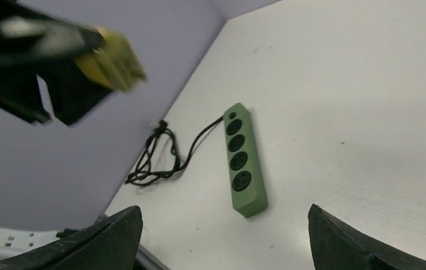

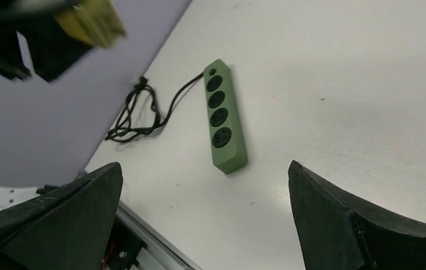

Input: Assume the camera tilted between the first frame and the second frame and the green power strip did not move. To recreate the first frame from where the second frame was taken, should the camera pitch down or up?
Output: up
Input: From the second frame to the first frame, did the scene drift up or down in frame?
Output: down
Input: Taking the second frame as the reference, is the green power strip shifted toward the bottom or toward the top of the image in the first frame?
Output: toward the bottom
